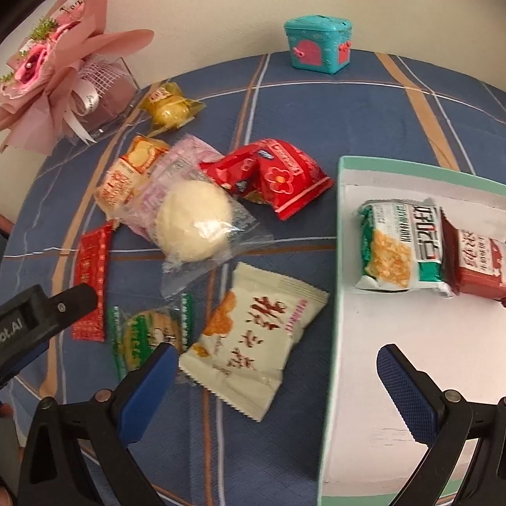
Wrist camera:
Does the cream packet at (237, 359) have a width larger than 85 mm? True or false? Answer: false
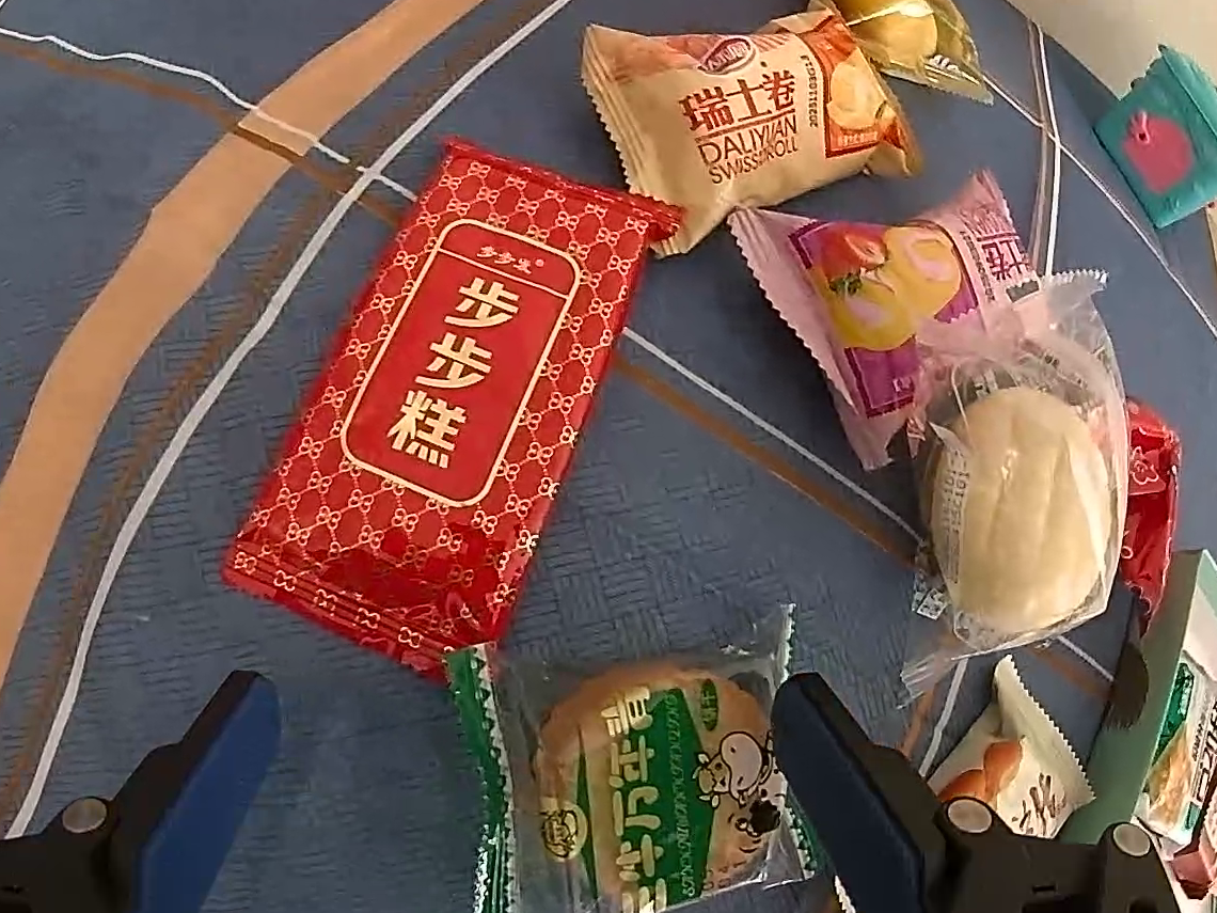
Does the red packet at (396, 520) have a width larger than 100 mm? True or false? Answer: false
